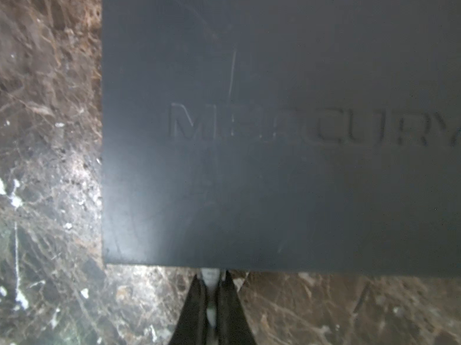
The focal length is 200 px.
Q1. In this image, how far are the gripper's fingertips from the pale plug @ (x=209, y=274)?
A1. 2.0 cm

